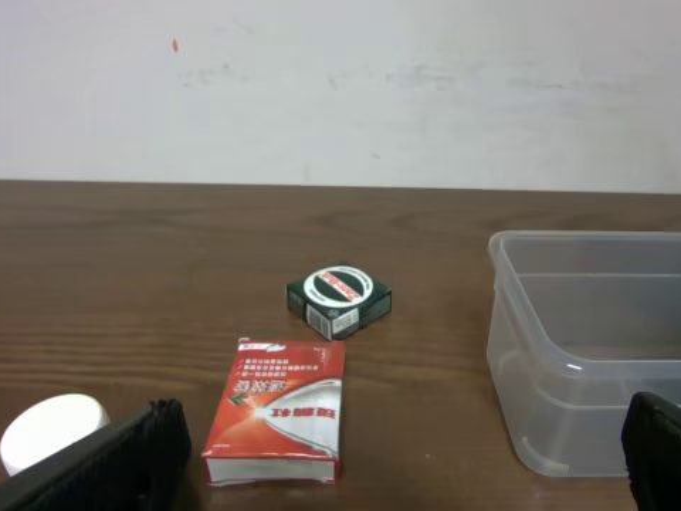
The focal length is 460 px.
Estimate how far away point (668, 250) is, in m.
0.322
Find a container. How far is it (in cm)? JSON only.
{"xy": [607, 295], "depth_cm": 33.7}
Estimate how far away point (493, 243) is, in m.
0.302
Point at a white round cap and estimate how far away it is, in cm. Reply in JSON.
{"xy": [68, 416], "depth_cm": 16.2}
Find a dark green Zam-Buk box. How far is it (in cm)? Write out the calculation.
Position in the image: (339, 298)
Opposite edges: (303, 317), (378, 282)
Span in the image = sqrt((378 - 303)^2 + (317 - 282)^2) = 83 px
Actual span: about 6.7 cm
Depth = focal length * actual span / span in the image = 460 * 6.7 / 83 = 37.1 cm
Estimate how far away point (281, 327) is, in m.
0.372
